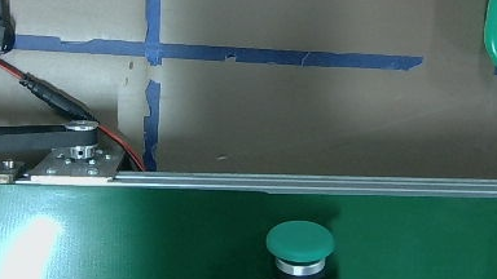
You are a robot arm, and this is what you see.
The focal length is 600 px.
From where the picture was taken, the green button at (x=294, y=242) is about 34.1 centimetres away.
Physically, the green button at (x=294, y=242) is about 3.8 centimetres in length.
